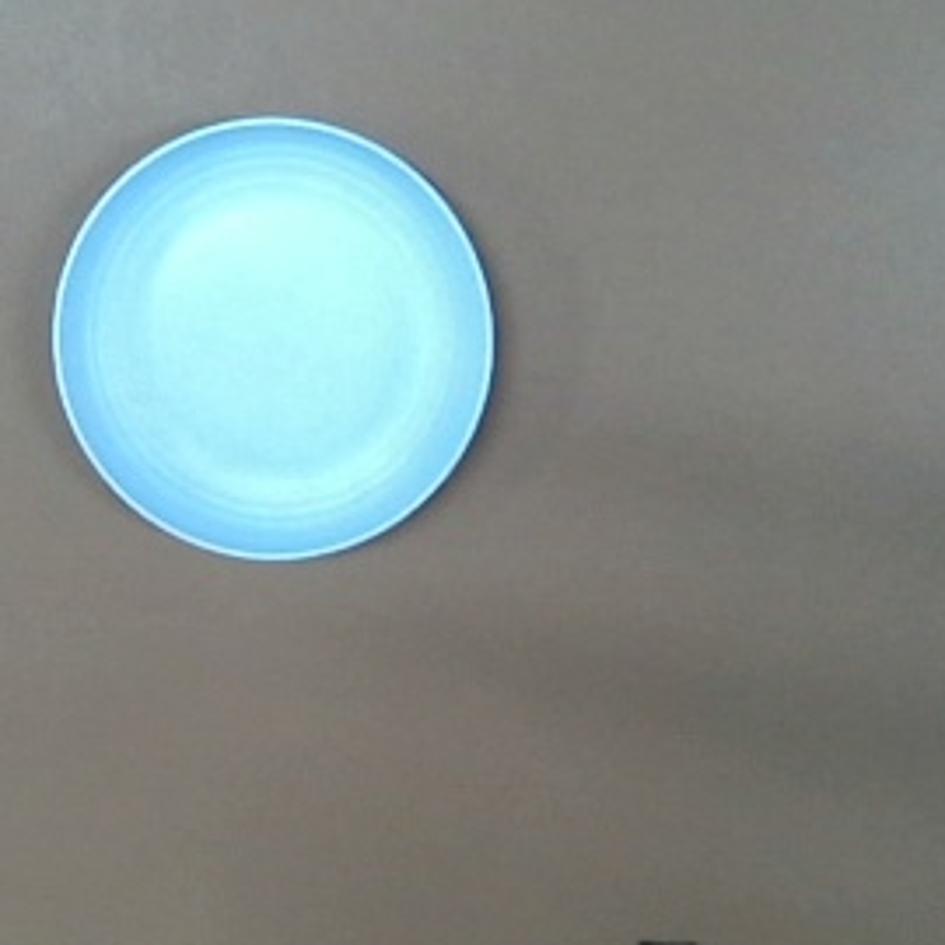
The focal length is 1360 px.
How far away does the blue plate sit from the point where this was shot? (Unit: metres)
0.634

How broad is the blue plate? (Unit: metres)
0.203

